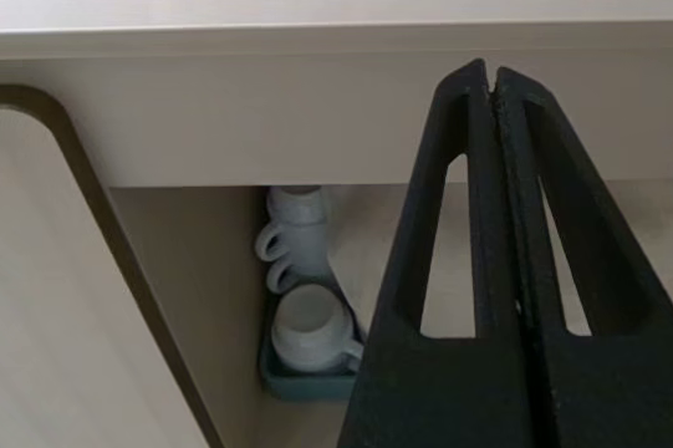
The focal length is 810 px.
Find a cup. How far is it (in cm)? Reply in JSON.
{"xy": [317, 345], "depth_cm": 70.8}
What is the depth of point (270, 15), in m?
0.339
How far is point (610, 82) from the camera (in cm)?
35.3
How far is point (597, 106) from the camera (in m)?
0.365
